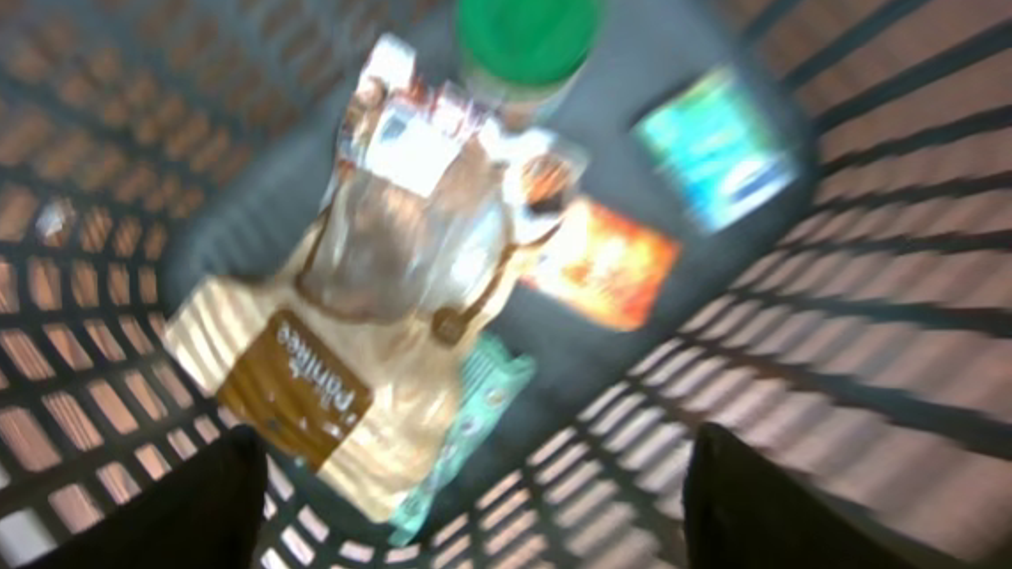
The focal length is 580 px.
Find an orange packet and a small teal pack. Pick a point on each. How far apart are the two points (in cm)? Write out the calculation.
Orange packet: pixel (605, 261), depth ≈ 31.1 cm
Small teal pack: pixel (706, 132), depth ≈ 30.9 cm
Gap across the image ≈ 8.8 cm
Depth gap = 31.1 - 30.9 = 0.2 cm
Straight-line distance = √(gap across the image² + depth gap²) = √(8.8² + 0.2²) = 8.8 cm
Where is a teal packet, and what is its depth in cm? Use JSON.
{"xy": [498, 374], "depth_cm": 31.3}
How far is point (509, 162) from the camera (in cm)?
31.3
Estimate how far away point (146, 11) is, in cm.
20.6
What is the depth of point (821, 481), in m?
0.157
